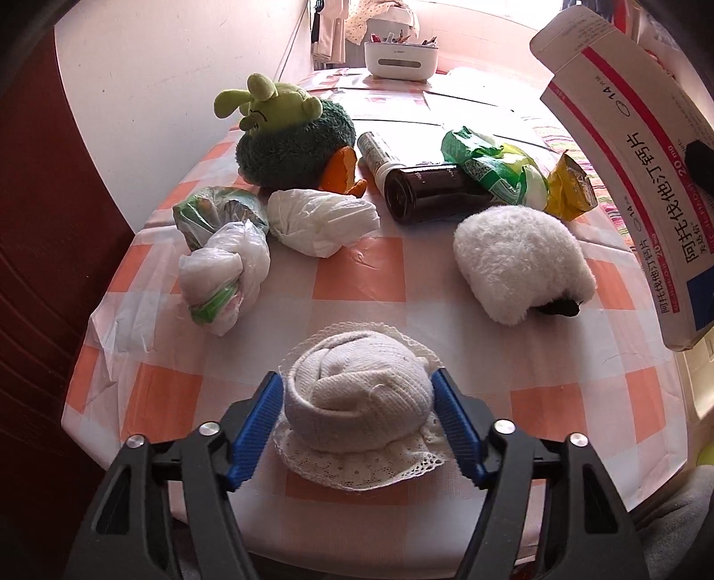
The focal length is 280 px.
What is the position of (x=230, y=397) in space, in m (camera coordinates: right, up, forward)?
(-0.067, -0.050, 0.128)

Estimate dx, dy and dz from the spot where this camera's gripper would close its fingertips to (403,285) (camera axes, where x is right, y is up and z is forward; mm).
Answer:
(29, 45, 37)

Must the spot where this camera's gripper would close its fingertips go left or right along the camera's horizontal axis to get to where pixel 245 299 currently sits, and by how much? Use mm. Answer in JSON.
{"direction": "left", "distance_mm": 57}

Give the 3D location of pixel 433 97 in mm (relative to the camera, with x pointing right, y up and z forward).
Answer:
(163, 440, 449)

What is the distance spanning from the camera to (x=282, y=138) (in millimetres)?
180

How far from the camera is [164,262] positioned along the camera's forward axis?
187 mm

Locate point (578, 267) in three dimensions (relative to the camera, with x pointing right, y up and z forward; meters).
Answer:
(0.134, 0.022, 0.125)

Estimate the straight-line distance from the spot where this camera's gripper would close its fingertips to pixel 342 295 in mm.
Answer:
53

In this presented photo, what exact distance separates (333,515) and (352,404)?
6.3cm

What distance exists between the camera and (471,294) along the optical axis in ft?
0.535

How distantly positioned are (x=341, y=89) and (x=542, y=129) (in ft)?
1.563

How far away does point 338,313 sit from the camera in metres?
0.157

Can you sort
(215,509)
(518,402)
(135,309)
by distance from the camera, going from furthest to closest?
(135,309) > (518,402) > (215,509)

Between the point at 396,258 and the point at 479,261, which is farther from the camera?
the point at 396,258

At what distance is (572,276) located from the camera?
12.5 cm

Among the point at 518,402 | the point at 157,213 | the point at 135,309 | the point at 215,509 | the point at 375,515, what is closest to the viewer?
the point at 215,509

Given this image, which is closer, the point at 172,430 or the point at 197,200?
the point at 172,430

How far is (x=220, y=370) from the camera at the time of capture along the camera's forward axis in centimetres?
13.7

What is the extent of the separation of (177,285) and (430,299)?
178 mm

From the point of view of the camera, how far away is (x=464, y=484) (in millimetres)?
101

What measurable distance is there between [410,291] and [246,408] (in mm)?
116

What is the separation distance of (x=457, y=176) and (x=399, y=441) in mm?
174

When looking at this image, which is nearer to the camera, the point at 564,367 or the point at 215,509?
the point at 215,509

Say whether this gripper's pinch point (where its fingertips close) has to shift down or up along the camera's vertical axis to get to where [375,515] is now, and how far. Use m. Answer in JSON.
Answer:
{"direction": "down", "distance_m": 0.060}

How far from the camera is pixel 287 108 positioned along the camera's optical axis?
0.550ft

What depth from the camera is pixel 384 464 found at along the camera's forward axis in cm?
8.9

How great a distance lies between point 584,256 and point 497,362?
15.9 cm
